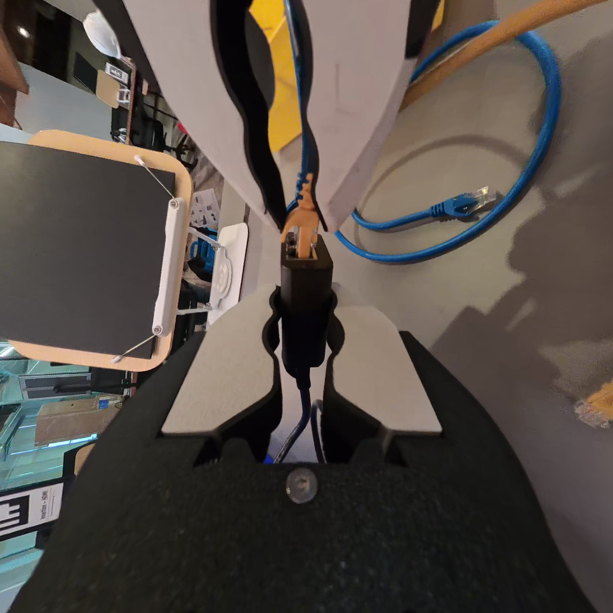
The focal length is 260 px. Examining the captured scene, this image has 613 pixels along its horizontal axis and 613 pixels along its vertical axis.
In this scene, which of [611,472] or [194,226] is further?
[194,226]

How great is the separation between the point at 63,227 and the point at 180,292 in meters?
1.400

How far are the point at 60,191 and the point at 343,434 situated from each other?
51.9cm

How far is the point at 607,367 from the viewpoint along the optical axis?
126 millimetres

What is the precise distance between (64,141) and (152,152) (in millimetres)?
118

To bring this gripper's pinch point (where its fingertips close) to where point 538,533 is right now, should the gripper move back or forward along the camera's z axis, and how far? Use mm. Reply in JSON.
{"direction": "back", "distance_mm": 97}

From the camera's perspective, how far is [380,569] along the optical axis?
0.039 meters

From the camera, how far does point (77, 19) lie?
178.14 inches

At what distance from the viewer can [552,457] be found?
13.8cm

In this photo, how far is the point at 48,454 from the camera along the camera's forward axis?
490.4 centimetres

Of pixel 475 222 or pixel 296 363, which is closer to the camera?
pixel 296 363

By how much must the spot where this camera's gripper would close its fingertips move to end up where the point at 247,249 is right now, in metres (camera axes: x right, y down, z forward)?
(-0.107, -0.096, 0.332)

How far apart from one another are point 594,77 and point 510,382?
172mm

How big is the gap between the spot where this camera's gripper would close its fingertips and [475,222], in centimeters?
13.2

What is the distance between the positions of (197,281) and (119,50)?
186.6 centimetres

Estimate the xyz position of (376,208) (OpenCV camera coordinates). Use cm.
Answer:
(6.7, -9.5, 24.7)

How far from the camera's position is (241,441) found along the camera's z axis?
0.194 ft

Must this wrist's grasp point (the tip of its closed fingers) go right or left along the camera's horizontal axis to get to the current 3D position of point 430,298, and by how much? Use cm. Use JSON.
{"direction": "right", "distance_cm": 9.7}

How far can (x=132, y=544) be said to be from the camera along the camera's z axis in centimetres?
4.2

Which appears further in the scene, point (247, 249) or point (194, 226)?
point (194, 226)

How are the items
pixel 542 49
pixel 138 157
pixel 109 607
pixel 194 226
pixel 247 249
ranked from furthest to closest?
pixel 194 226 > pixel 247 249 > pixel 138 157 > pixel 542 49 > pixel 109 607

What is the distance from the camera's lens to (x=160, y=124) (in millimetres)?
3887

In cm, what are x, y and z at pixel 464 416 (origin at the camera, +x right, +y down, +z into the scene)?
(4.0, 2.8, 6.5)

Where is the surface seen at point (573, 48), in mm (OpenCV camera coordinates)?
(150, -146, 145)

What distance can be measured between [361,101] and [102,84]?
15.712ft

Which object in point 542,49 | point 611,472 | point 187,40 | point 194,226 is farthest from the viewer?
point 194,226

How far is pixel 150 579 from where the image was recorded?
0.039 meters
